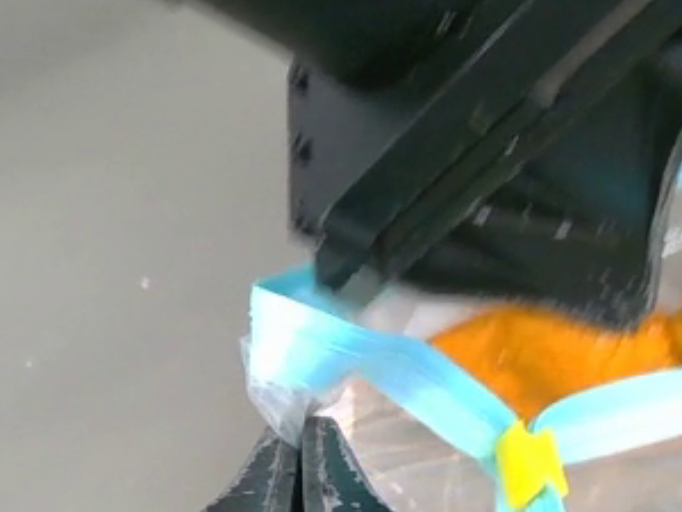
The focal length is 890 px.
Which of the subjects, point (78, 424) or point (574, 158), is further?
point (78, 424)

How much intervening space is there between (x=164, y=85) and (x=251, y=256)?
0.102m

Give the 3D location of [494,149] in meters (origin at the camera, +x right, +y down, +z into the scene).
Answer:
(0.024, -0.017, 0.144)

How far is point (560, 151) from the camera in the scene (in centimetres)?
16.7

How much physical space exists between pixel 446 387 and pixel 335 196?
0.046m

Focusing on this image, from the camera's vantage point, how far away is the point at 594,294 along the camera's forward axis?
0.200 metres

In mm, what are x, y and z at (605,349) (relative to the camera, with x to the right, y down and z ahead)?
(65, 23, 218)

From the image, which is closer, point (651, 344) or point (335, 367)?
point (335, 367)

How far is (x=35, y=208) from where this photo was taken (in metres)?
0.364

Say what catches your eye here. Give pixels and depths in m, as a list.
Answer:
- small yellow slider (530, 469): 0.173 m

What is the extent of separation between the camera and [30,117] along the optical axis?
15.48 inches

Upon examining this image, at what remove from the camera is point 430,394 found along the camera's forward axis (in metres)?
0.165

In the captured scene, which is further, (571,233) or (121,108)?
(121,108)

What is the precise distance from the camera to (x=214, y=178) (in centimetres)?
36.8

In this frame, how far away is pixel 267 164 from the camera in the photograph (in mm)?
371

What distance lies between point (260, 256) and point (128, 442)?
8.7 centimetres

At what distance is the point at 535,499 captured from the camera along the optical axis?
175mm

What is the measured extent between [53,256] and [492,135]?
0.251 m
